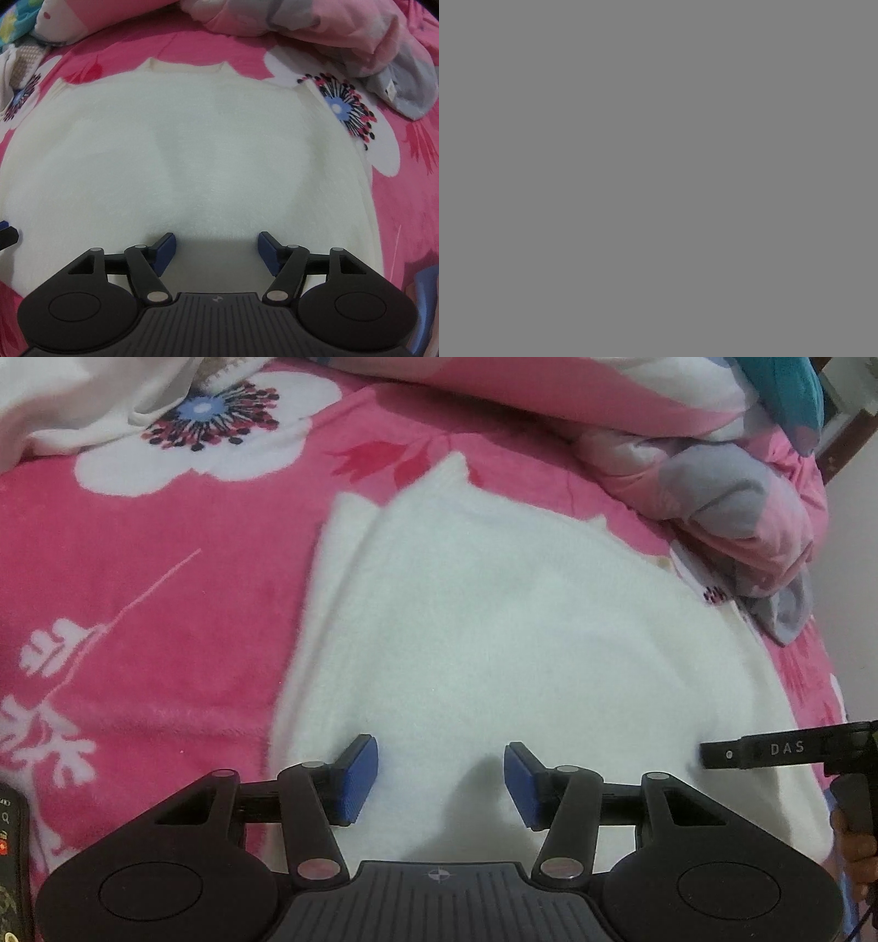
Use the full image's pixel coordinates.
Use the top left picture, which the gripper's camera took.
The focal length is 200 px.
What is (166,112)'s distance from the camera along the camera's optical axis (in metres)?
0.19

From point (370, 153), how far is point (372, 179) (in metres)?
0.04

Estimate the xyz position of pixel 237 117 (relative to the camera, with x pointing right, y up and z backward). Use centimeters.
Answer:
(1.9, 6.8, -18.5)

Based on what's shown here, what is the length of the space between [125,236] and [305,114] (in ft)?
0.66

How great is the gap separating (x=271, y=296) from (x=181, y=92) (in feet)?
0.66

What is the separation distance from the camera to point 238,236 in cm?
15.9

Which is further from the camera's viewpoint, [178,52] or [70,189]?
[178,52]

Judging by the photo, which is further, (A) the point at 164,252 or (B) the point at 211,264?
(B) the point at 211,264

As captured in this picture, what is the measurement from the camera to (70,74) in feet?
0.82

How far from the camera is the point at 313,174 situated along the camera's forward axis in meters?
0.17

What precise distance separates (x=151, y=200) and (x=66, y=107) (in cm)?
18.2

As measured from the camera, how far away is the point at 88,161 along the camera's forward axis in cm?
17.7

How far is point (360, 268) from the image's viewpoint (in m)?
0.07

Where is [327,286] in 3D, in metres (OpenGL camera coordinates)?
(0.041, -0.036, -0.062)

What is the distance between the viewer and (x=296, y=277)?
7.2 centimetres

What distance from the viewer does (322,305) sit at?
54mm

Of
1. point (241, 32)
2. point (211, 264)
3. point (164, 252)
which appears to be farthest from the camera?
point (241, 32)
